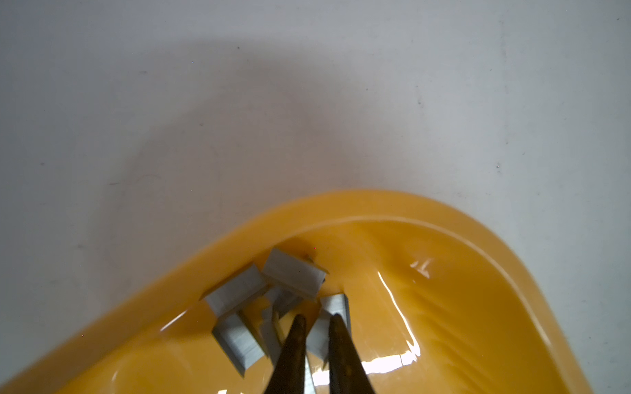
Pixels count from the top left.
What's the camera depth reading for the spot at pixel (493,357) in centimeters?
7.5
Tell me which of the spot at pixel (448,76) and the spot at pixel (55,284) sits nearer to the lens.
spot at pixel (55,284)
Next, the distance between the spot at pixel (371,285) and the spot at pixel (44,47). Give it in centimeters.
16.4
